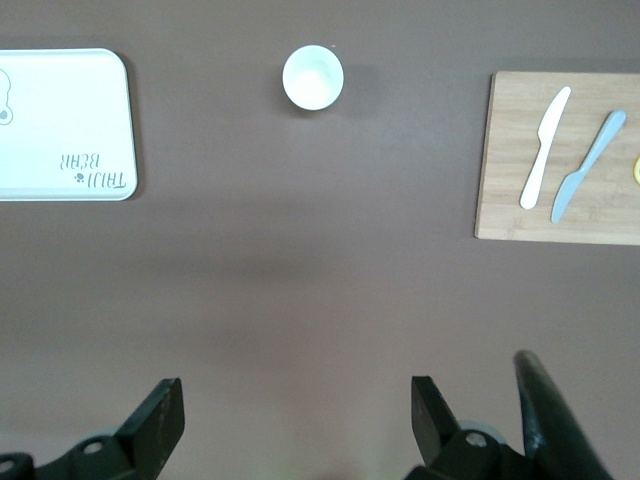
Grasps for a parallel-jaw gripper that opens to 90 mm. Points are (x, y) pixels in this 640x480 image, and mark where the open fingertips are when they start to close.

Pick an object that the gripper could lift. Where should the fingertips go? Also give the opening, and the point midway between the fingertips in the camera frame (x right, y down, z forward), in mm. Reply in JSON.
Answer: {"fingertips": [[285, 96], [345, 71]], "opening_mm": 90, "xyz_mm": [-10, -220, 539]}

